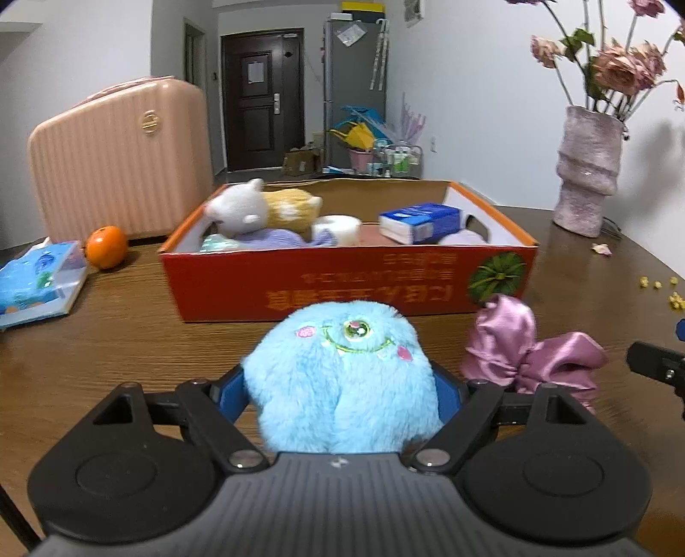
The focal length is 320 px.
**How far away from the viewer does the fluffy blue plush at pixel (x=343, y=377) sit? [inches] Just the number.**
4.7

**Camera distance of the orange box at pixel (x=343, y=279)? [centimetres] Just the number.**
25.1

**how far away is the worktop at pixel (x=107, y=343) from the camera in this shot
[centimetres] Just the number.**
23.8

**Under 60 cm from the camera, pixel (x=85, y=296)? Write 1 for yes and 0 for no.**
1

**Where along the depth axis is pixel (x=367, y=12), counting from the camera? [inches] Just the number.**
85.0

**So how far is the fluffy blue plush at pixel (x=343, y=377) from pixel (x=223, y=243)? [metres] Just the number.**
0.194

